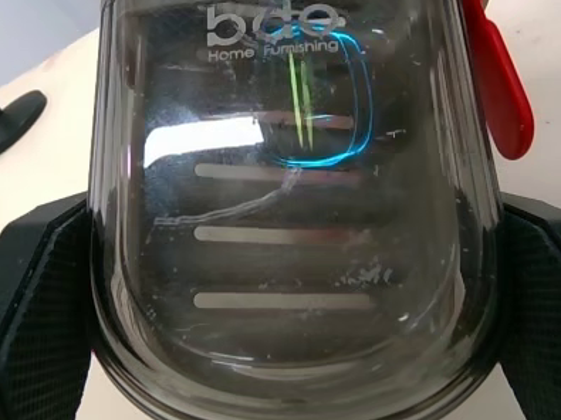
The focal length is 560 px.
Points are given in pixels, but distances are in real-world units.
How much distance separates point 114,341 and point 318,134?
1.71 inches

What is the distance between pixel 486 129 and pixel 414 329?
35 mm

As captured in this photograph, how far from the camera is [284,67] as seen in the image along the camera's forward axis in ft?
0.289

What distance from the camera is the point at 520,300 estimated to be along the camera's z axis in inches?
3.26

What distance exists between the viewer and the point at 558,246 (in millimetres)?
74

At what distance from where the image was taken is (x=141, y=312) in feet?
0.262

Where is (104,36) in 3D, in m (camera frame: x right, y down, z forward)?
(-0.031, -0.031, 0.095)

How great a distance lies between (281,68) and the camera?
8.8 centimetres

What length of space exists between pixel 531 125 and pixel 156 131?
6.3cm

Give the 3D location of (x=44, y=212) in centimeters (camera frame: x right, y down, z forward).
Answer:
(-3.5, 0.0, 8.1)

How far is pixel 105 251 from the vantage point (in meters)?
0.083

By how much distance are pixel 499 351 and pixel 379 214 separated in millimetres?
26

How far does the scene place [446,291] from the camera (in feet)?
0.259

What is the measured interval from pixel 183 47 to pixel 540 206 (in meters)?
0.061

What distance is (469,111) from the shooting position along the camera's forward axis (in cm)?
8.8

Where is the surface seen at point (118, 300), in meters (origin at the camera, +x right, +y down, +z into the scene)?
(-0.024, 0.013, 0.081)

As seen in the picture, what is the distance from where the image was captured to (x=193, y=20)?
91 mm

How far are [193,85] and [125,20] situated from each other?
0.70 inches
